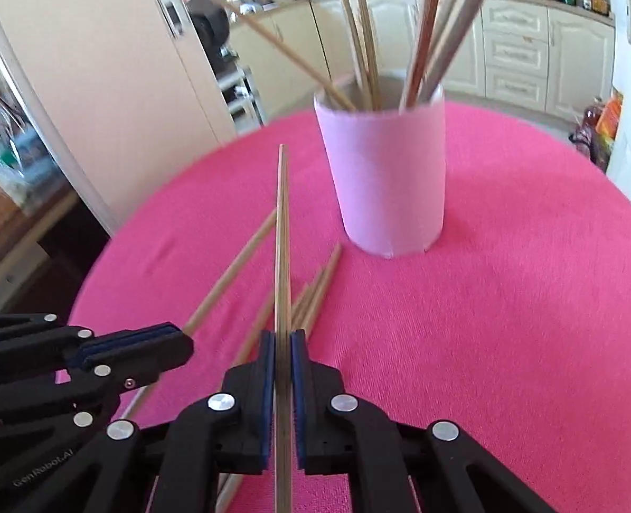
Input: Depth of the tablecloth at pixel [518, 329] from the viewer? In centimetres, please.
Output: 17.2
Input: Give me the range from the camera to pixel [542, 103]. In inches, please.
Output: 54.9
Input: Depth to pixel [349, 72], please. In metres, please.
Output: 2.129
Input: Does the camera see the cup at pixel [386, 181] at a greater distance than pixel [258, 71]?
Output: No
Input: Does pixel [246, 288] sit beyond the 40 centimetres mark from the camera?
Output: No
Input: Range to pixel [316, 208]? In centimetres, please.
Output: 29.2
